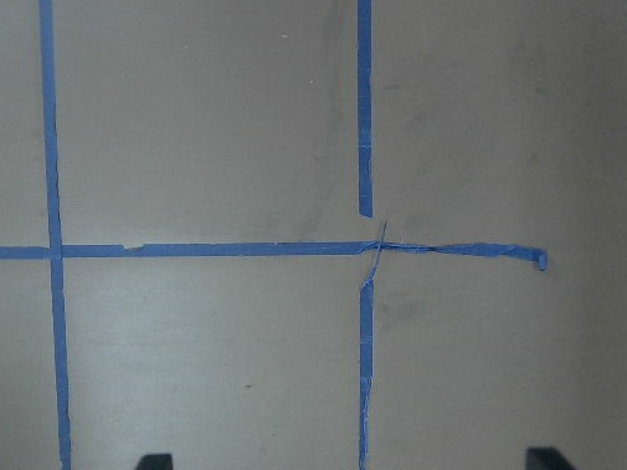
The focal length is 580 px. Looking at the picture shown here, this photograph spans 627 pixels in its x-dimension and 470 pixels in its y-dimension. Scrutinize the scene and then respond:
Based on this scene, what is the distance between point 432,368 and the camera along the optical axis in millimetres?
441

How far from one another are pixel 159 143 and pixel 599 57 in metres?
0.327

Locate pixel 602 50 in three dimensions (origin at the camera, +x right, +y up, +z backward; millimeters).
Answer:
(207, 132, -421)

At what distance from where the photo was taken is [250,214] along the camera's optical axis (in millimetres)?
439

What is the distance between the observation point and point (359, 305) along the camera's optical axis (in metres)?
0.440

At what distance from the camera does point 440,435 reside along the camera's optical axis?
445mm

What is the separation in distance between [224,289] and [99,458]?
174 millimetres

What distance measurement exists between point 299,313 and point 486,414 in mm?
163

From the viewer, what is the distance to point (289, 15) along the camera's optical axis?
42.7cm

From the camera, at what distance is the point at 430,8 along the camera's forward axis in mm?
423

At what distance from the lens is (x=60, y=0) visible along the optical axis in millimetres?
433

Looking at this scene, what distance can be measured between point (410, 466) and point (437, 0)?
1.152 ft

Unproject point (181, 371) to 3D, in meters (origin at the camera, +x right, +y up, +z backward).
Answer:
(-0.104, -0.107, -0.449)

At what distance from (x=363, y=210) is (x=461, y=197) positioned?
7.3 cm

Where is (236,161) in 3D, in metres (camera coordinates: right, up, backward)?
(-0.058, 0.056, -0.436)

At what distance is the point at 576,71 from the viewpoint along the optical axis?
423mm

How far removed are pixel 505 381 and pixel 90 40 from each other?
407mm

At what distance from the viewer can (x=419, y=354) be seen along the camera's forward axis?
1.447 ft
